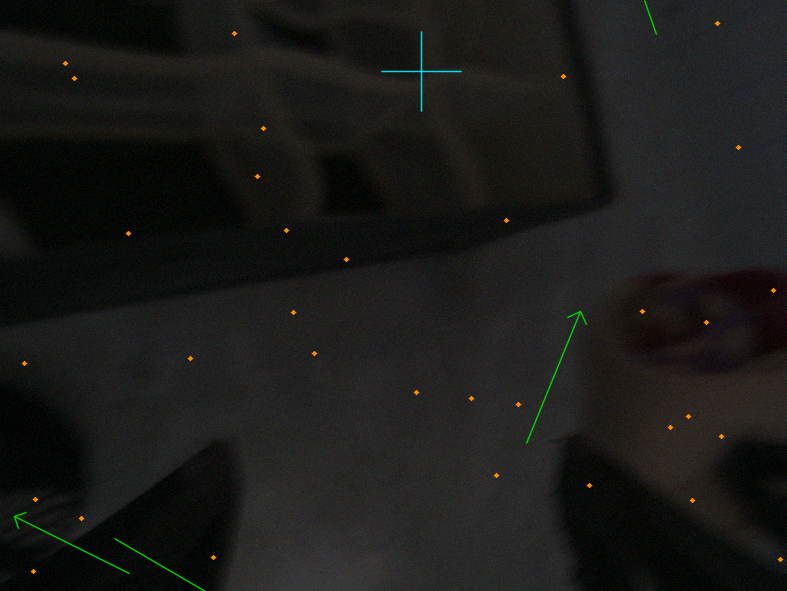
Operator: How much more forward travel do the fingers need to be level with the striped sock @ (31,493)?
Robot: roughly 4.7 cm
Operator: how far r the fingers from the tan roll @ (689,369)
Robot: roughly 7.6 cm
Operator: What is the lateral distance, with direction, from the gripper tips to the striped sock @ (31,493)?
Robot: 12.8 cm to the left
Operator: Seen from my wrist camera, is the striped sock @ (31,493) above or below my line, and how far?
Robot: 6.4 cm down
